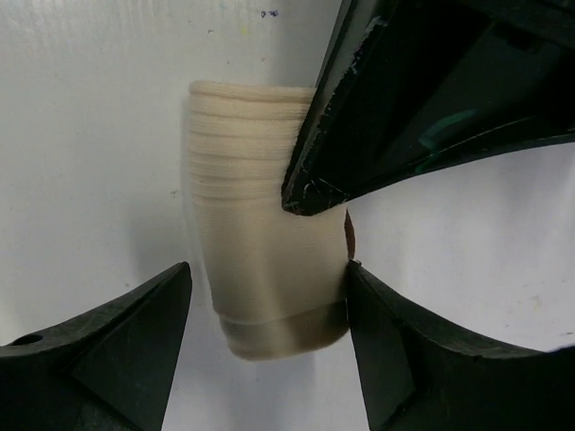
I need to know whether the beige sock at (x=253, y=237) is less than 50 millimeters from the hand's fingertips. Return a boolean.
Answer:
True
